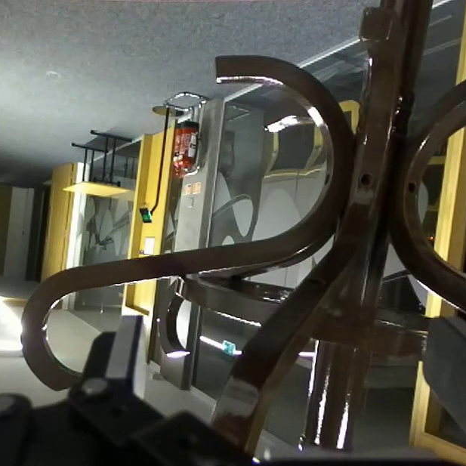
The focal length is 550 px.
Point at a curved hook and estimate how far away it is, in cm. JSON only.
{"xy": [249, 257], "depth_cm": 43.0}
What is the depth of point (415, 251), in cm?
40.2
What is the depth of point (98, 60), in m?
4.48
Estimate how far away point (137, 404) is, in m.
0.11
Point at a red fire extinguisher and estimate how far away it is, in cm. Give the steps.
Pixel: (186, 131)
Opposite edges: (183, 175), (187, 121)
Apparent span = sqrt((187 - 183)^2 + (175 - 121)^2) = 54 px
Physical span: about 58.1 cm
Distance = focal length * physical span / apparent span = 550 * 58.1 / 54 = 591.8 cm
